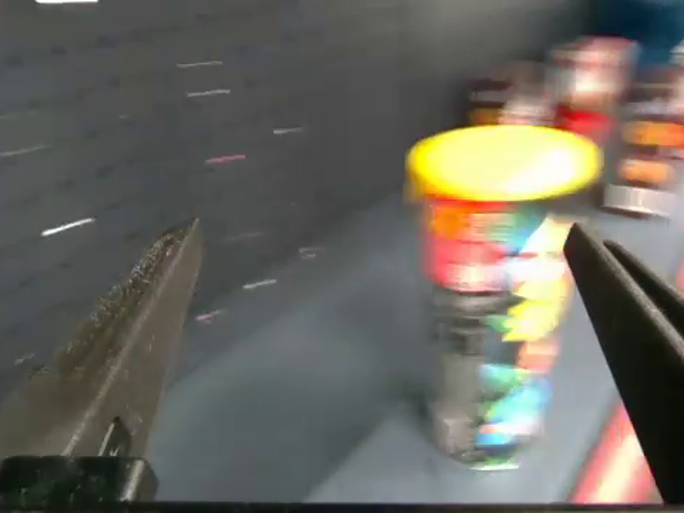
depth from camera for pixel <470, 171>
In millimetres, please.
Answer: 232
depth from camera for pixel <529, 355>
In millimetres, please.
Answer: 259
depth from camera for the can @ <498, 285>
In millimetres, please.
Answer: 238
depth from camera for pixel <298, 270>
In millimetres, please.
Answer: 469
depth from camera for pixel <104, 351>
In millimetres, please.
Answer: 80
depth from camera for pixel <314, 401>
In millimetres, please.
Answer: 359
